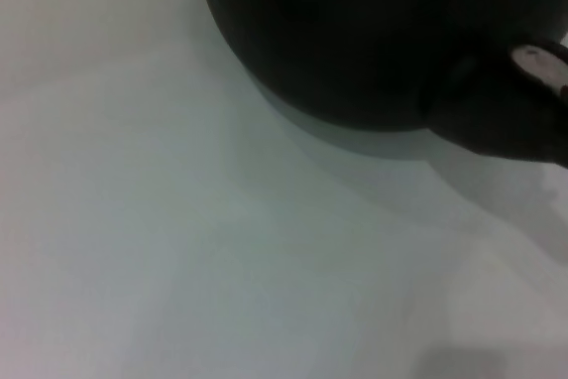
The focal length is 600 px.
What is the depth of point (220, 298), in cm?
20.3
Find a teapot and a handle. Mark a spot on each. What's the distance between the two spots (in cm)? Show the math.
Teapot: pixel (456, 59), depth: about 16.7 cm
Handle: pixel (496, 101), depth: about 16.1 cm
Offset across the image: about 1.6 cm
Depth offset = 16.7 - 16.1 = 0.6 cm
Total distance = sqrt(offset across the image^2 + depth offset^2) = sqrt(1.6^2 + 0.6^2) = 1.7 cm
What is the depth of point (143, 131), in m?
0.220
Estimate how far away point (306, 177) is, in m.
0.219
